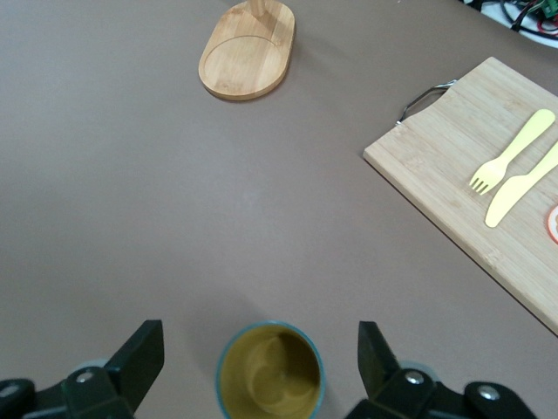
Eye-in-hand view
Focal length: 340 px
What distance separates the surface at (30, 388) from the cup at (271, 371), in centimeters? About 25.9 centimetres, straight-line.
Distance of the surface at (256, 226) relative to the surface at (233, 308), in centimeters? About 9.8 centimetres, straight-line.
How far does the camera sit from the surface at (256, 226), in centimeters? It's about 40.5 centimetres away.
